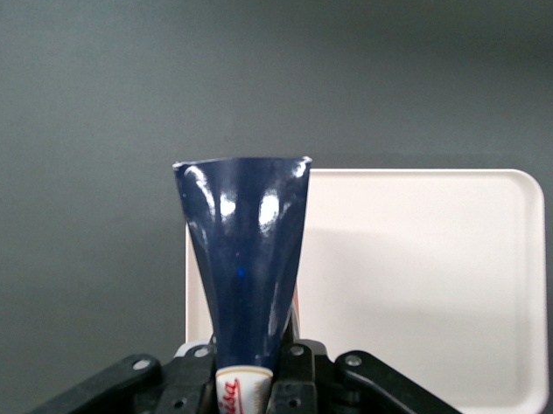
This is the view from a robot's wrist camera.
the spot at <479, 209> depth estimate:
351mm
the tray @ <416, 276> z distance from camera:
348mm
